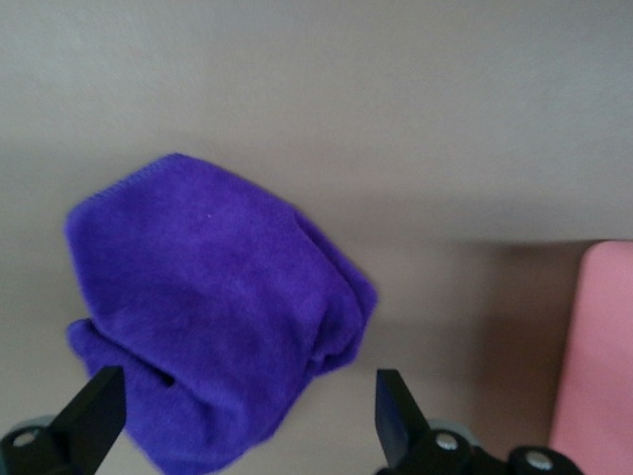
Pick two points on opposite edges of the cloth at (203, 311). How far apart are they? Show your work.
Actual size ≈ 16.3 cm
Edges: (95, 195), (291, 405)
Size in the image = √((291 − 95)² + (405 − 195)²) = 287 px
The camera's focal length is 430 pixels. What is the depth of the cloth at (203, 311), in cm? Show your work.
Distance from the camera = focal length × actual size ÷ size in the image = 430 × 16.3 ÷ 287 = 24.4 cm
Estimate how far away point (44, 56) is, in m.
0.237
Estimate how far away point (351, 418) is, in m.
0.277
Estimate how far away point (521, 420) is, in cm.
27.0
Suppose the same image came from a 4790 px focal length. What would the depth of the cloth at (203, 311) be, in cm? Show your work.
Distance from the camera = focal length × actual size ÷ size in the image = 4790 × 16.3 ÷ 287 = 272.0 cm
